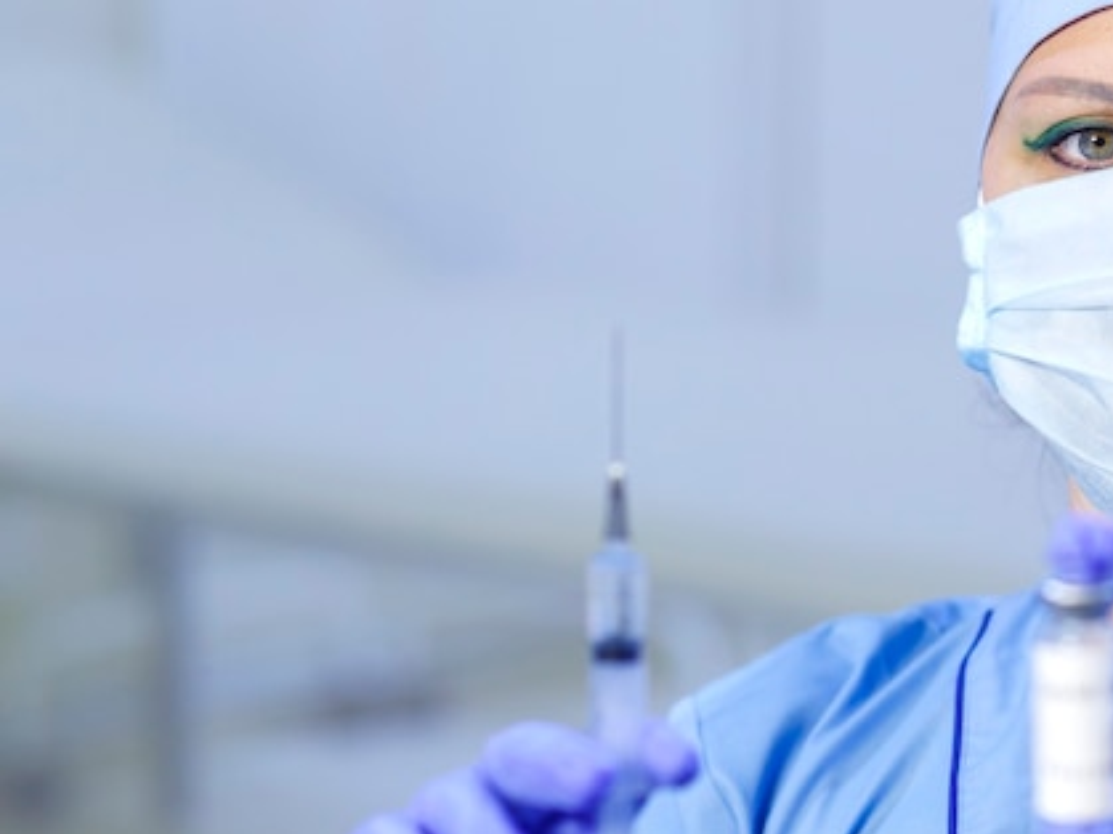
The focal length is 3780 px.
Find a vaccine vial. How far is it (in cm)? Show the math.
Location: (1079, 705)
Endpoints: (1077, 583), (1082, 822)
Apparent size = sqrt((1082 - 1077)^2 + (822 - 583)^2) = 239 px
True size: about 5.3 cm
Depth = focal length * true size / apparent size = 3780 * 5.3 / 239 = 83.8 cm
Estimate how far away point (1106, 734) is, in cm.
84.0
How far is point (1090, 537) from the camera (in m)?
0.84
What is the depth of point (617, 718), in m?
0.90
